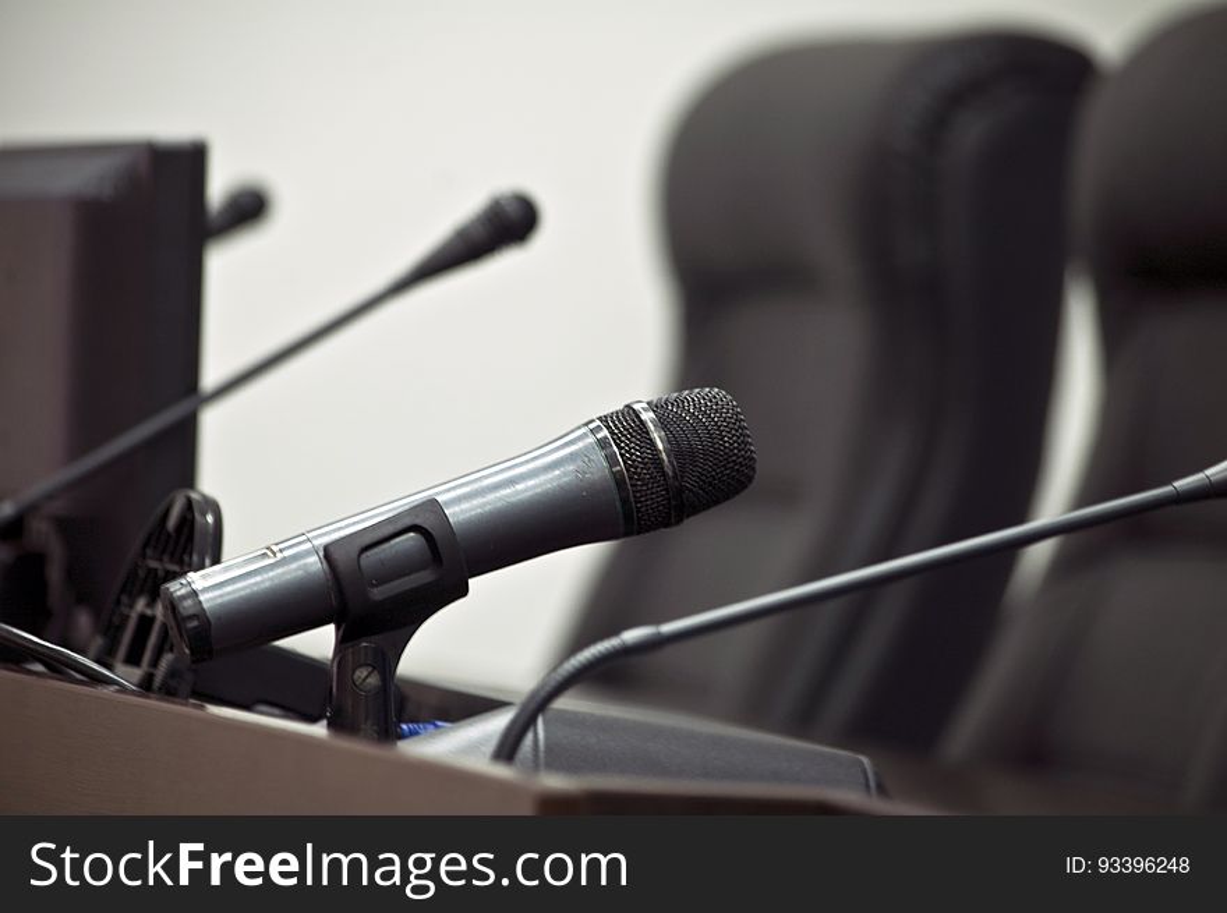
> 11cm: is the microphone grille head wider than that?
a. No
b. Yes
a
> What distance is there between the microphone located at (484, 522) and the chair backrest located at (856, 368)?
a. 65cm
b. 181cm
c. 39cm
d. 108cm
d
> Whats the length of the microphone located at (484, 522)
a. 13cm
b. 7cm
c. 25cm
c
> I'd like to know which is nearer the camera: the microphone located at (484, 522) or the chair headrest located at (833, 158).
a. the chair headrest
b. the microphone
b
